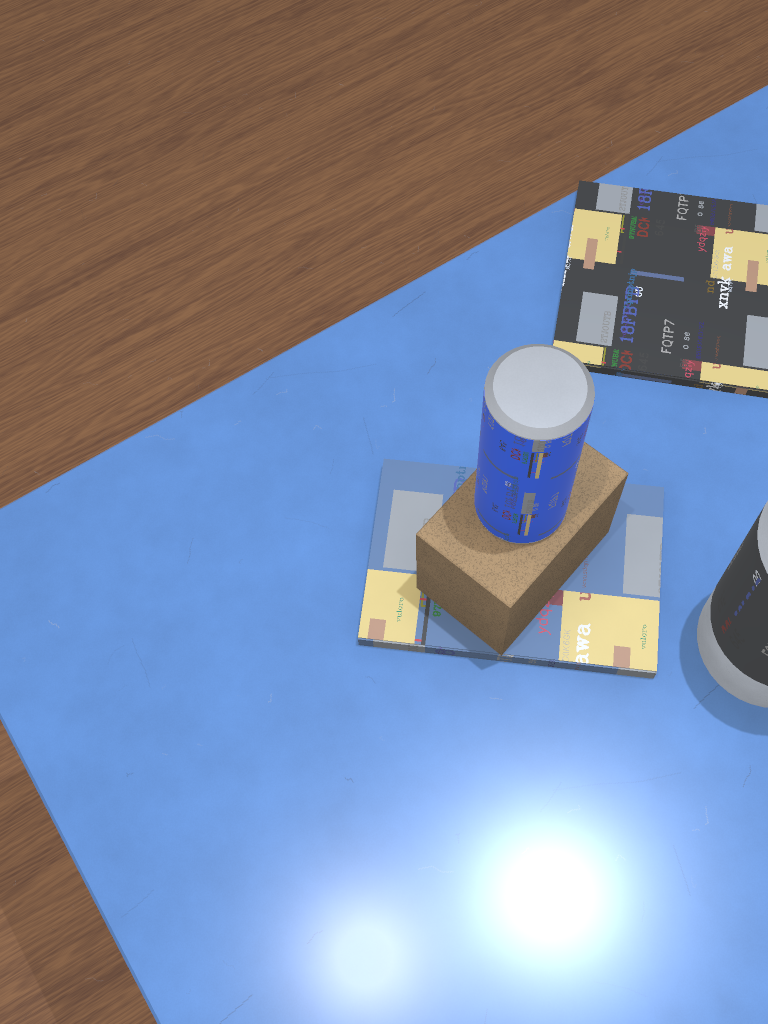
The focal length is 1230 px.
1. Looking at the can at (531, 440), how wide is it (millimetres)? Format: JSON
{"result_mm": 51}
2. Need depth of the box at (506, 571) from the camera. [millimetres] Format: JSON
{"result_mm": 691}
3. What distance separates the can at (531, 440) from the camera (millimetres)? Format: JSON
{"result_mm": 580}
